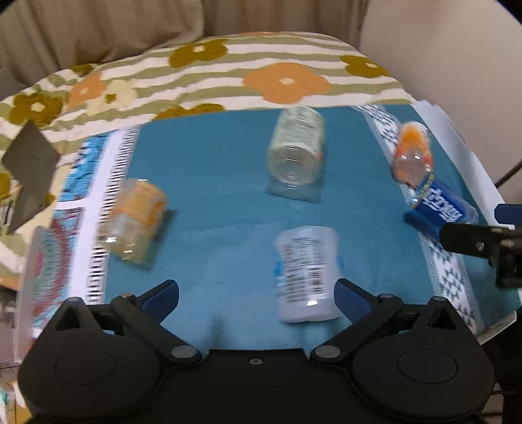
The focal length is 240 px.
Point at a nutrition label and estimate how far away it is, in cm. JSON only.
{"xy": [303, 264], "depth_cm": 18.9}
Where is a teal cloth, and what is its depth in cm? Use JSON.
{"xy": [207, 162], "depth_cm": 31.8}
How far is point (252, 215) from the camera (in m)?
0.278
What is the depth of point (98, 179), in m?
0.315
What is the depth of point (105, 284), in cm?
24.2
